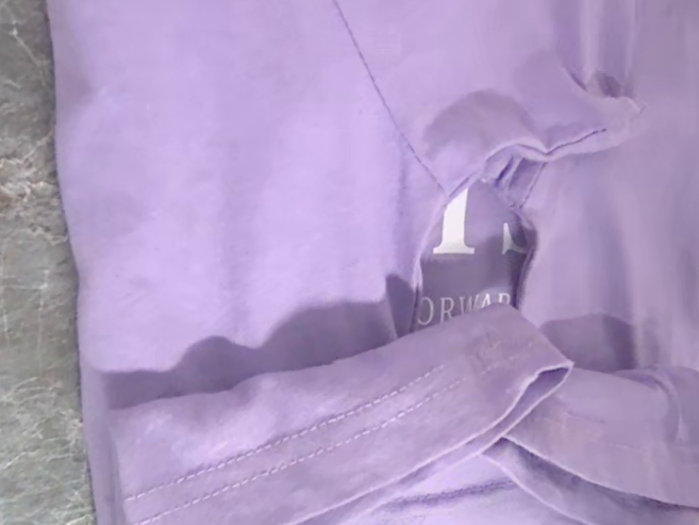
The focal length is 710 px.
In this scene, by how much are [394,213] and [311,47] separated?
0.181 ft

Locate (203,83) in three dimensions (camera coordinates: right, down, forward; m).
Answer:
(-0.039, -0.044, 0.190)

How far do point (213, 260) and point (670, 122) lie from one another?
0.20 metres

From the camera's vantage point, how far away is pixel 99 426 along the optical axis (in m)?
0.19

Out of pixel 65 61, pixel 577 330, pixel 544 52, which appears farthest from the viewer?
pixel 577 330

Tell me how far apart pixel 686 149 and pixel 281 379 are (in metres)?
0.20

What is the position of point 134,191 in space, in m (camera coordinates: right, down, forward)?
(-0.057, -0.017, 0.185)

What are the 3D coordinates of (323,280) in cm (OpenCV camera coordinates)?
(-0.8, 0.6, 22.0)

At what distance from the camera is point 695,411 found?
278mm

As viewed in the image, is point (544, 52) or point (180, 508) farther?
point (544, 52)

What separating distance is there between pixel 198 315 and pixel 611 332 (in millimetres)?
181

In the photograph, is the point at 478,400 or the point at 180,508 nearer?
the point at 180,508

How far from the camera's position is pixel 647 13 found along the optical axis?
0.28 metres

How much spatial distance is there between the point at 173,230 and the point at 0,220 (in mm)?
43

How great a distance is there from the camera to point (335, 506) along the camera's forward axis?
0.671 feet

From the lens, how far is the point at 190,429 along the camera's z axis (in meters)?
0.19

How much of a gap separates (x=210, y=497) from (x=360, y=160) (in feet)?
0.34

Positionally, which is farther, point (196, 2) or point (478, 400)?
point (478, 400)

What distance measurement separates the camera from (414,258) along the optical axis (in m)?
0.24

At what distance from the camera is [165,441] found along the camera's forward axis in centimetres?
19.1

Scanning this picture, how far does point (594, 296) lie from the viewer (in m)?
0.29

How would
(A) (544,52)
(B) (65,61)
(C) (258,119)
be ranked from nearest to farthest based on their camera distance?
(B) (65,61) → (C) (258,119) → (A) (544,52)

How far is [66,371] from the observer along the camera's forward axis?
0.19m
